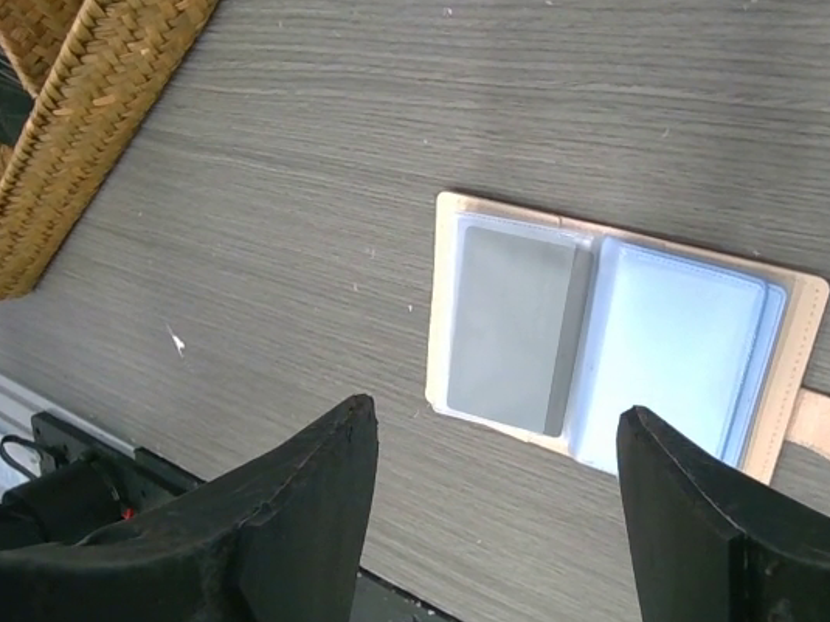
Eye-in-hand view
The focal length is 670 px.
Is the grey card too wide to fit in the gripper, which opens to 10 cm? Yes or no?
No.

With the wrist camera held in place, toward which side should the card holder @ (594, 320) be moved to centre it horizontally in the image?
Left.

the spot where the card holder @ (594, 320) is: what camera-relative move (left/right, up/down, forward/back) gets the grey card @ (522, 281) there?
2.9 cm right, then 1.6 cm down, then 0.4 cm back.

